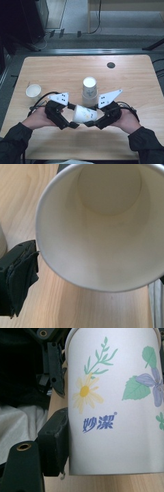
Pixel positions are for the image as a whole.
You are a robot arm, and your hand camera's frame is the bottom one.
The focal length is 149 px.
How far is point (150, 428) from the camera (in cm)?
7.3
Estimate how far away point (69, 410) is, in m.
0.090
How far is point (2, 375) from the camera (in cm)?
31.5
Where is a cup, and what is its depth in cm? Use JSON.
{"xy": [118, 406], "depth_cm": 7.3}
